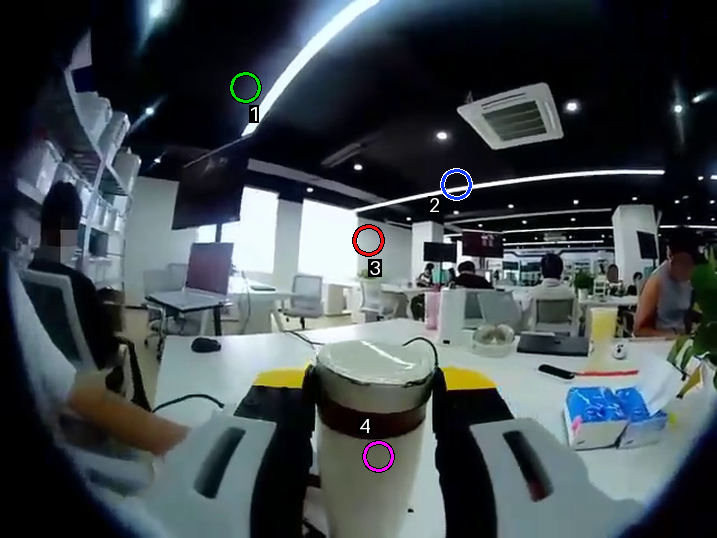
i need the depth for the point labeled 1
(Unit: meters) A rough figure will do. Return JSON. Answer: {"result_m": 1.9}
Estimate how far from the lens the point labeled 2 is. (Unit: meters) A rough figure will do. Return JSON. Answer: {"result_m": 4.3}
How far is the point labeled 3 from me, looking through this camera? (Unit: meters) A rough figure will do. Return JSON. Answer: {"result_m": 6.3}
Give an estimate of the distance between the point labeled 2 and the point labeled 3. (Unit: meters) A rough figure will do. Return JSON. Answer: {"result_m": 2.8}
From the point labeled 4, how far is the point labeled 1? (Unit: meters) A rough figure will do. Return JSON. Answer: {"result_m": 3.1}
